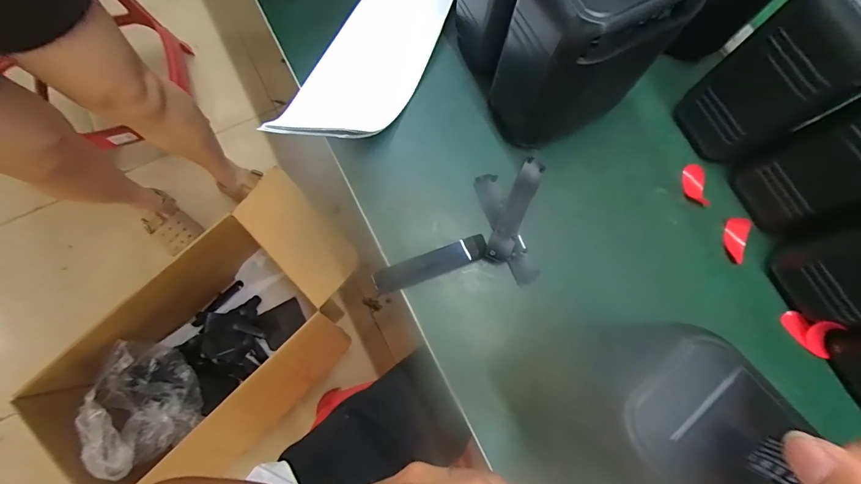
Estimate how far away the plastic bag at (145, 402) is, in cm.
82.8
